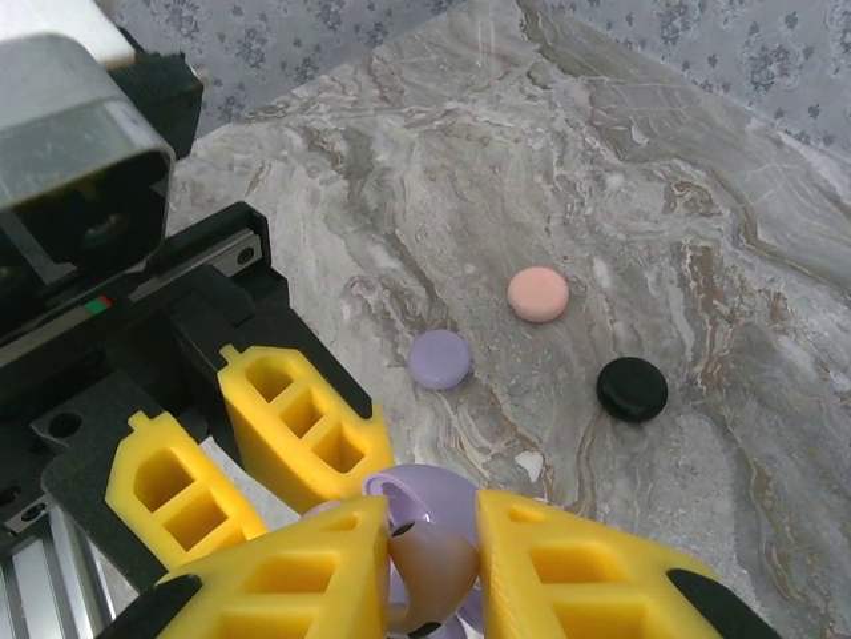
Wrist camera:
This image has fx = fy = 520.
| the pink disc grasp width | 4.7 cm. |
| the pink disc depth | 42.4 cm. |
